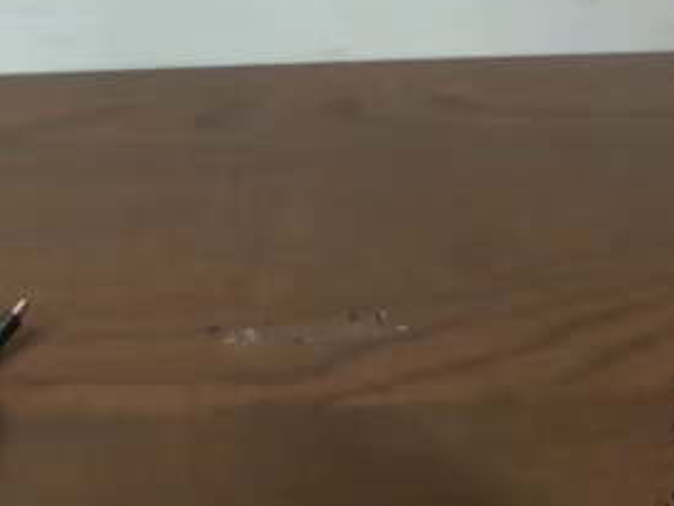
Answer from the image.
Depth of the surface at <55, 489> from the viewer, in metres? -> 0.283 m.
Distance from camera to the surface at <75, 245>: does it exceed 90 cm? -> No
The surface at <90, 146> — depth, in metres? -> Maybe 0.482 m.
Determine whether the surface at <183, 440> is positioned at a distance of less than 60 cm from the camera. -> Yes
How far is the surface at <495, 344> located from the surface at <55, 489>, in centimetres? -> About 18.4 cm.
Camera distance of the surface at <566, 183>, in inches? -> That's 17.8 in.
